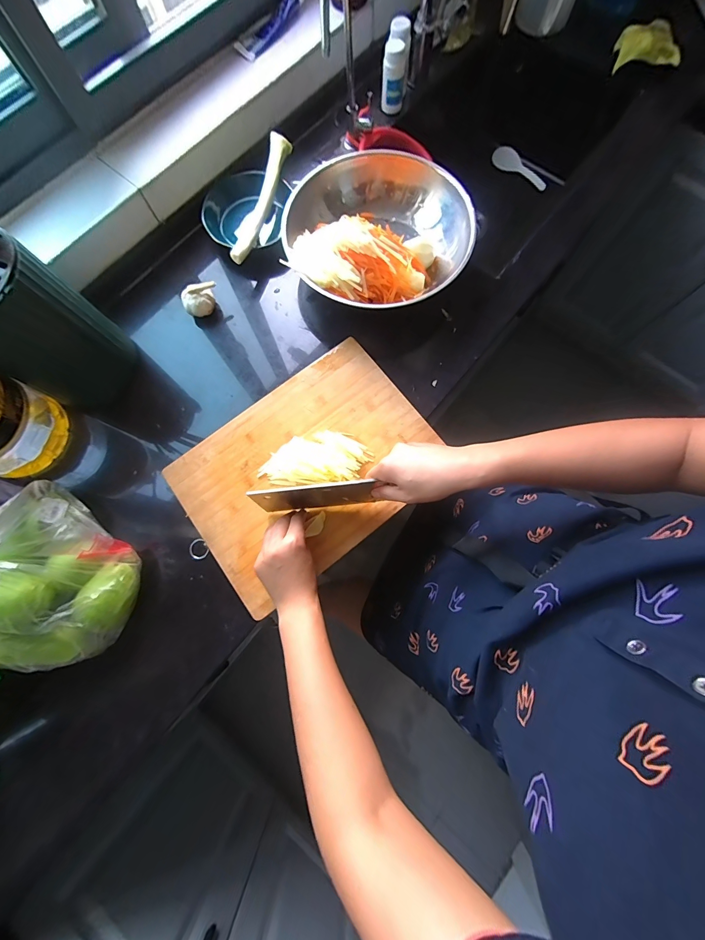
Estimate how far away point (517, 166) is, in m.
0.908
